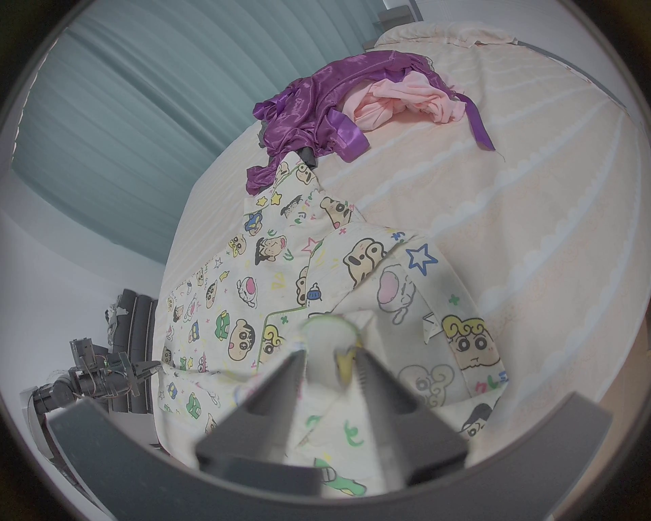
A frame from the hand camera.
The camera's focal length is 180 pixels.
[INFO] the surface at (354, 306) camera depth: 15 cm
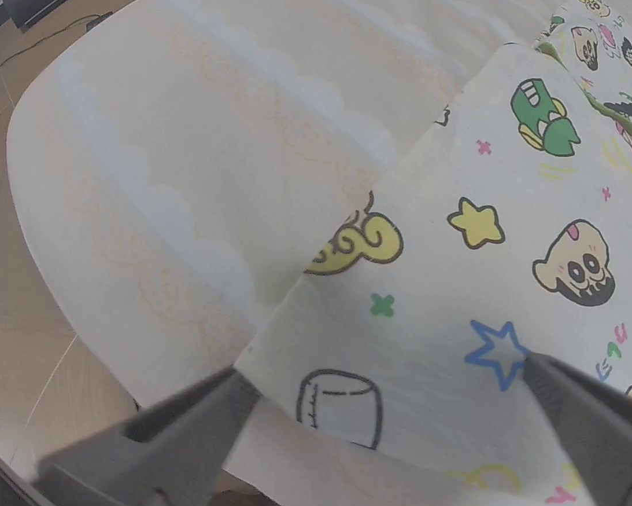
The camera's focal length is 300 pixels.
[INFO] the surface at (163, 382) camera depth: 10 cm
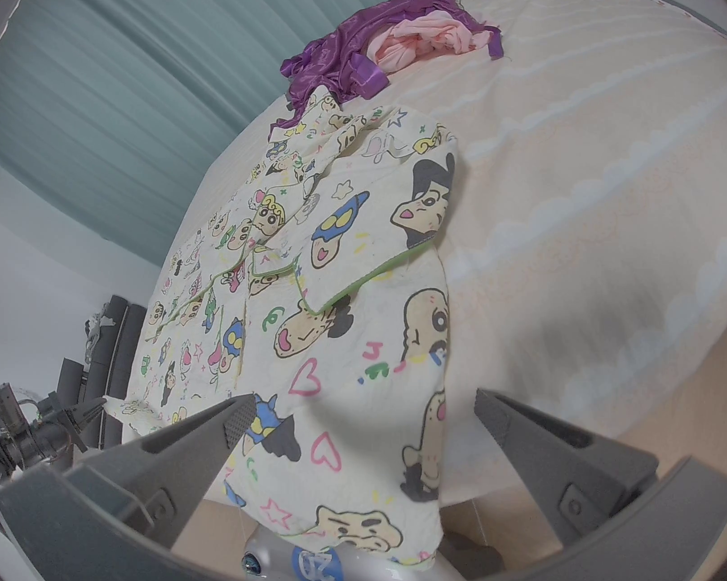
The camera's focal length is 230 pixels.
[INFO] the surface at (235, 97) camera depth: 102 cm
